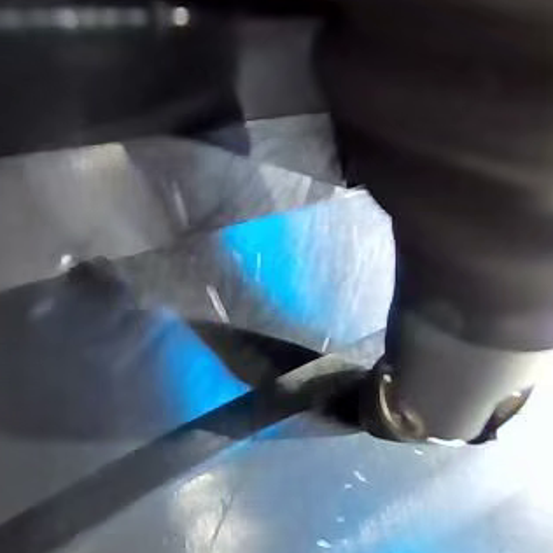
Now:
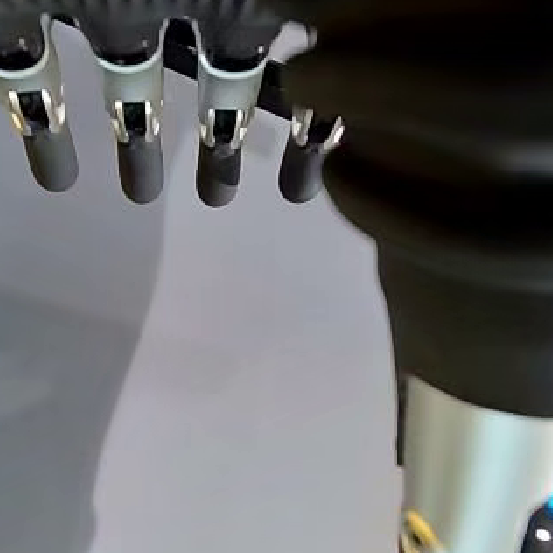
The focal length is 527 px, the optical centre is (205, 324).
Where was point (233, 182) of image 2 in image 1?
moved
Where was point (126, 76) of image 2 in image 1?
moved
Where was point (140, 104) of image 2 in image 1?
moved
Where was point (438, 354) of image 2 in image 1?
on the gripper
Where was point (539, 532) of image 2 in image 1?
on the gripper
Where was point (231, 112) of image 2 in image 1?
moved
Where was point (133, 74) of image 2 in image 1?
moved
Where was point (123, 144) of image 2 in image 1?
moved
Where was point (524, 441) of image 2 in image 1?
on the gripper
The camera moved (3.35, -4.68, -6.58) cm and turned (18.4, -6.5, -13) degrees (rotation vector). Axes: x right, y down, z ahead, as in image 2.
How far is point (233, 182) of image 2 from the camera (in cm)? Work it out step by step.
Same point in image 1: it moved, so can't triangulate
Depth: about 18.0 cm
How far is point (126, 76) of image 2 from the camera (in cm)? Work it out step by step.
Same point in image 1: it moved, so can't triangulate
Depth: about 12.3 cm
